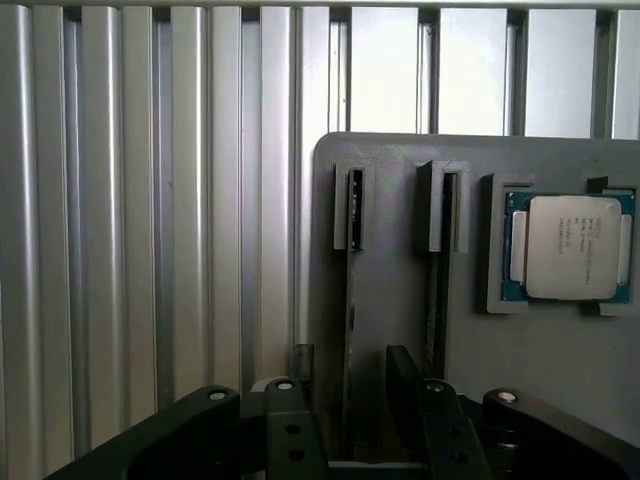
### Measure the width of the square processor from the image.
5.2 cm

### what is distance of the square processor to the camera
15.7 cm

